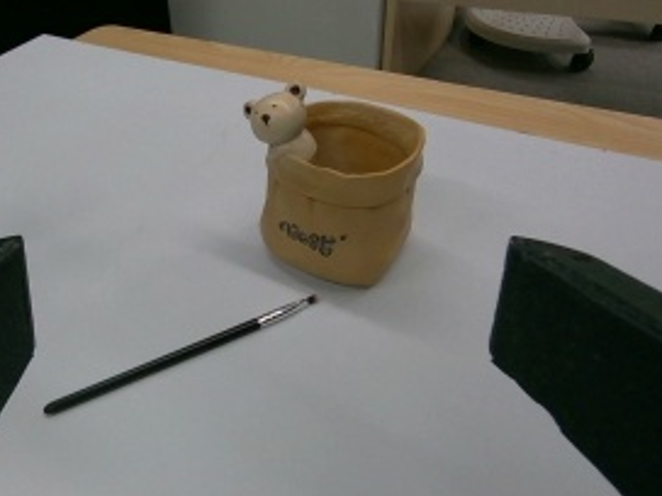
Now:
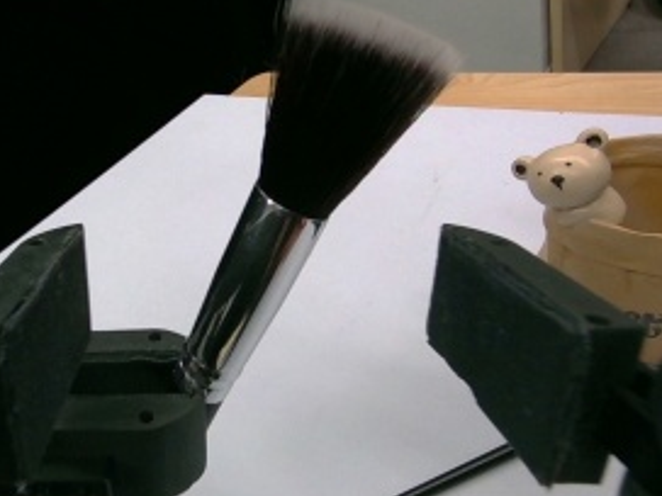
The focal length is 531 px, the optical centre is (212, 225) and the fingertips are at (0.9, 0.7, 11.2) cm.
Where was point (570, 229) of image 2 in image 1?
[277, 163]
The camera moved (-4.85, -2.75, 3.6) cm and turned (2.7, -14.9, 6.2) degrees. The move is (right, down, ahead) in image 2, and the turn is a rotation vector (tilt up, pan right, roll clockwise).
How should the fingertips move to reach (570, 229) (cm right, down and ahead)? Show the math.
Same point in image 1: (277, 163)
Lens distortion: small
Without the rotation = (277, 163) rotated by (-2.7, 14.9, -6.2) degrees = (418, 170)
Shift in x = 418 - 570 = -152 px
Pixels from centre = 418 - 212 = 206 px
Depth = (focal length * move right - pixels from centre * move ahead) / shift = (531 * (-4.85) - 206 * 3.6) / (-152) = (-2575.35 - 741.6) / (-152) = -3316.95 / (-152) = 21.8 cm
Right of the camera = (x - centre x) * depth / focal length = (570 - 212) * 21.8 / 531 = 14.7 cm
Down from the camera = (y - centre y) * depth / focal length = (229 - 225) * 21.8 / 531 = 0.2 cm
Offset = (right, down, depth) - fingertips = (14.7, 0.2, 21.8) - (0.9, 0.7, 11.2) = (13.8, -0.5, 10.6) cm
Between the fingers? no
